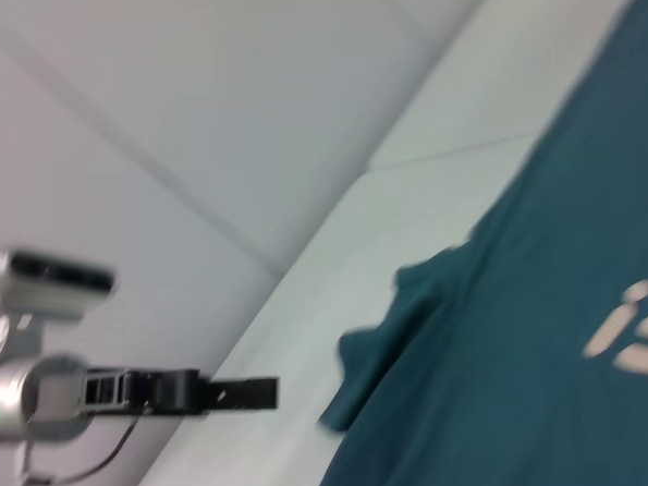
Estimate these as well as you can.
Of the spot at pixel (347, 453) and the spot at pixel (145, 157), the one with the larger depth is the spot at pixel (145, 157).
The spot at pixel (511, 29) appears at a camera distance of 828 millimeters.
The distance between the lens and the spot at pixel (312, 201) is 915 millimeters.
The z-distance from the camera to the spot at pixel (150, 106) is 810 millimeters.
